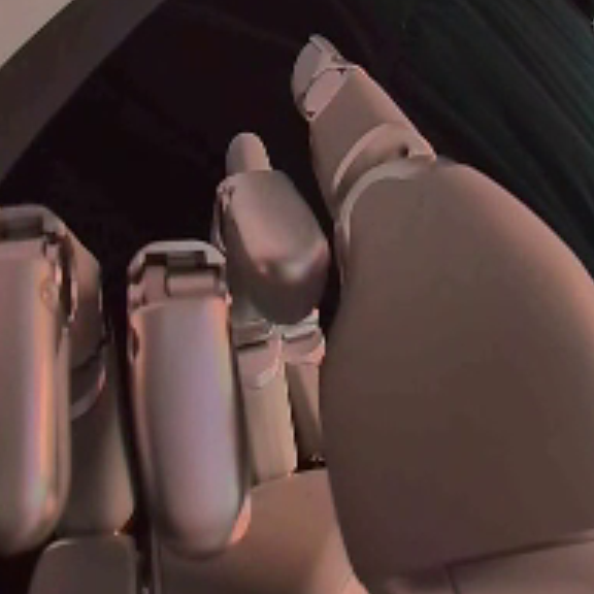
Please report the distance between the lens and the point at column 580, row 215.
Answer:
I'd say 1145 millimetres.
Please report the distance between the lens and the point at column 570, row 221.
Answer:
I'd say 1101 millimetres.
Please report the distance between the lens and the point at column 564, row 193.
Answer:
I'd say 1138 millimetres.
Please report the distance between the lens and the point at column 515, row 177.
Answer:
I'd say 1024 millimetres.
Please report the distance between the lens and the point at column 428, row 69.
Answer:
I'd say 995 millimetres.
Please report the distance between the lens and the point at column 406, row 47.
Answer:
I'd say 982 millimetres.
